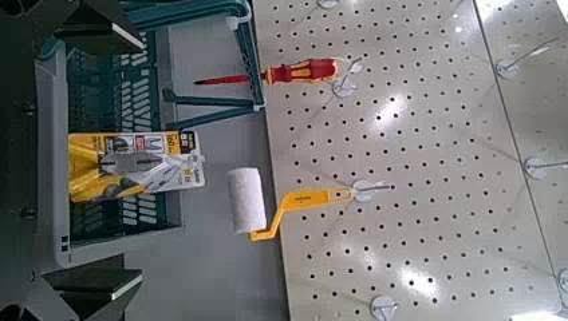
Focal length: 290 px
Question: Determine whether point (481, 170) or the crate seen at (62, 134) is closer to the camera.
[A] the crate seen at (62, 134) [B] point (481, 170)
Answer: [A]

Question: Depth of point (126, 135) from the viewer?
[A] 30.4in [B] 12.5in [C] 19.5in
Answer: [B]

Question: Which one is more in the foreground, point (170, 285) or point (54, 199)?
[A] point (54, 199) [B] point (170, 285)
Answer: [A]

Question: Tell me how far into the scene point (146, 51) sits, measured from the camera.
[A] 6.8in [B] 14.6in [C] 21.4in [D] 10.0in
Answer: [B]

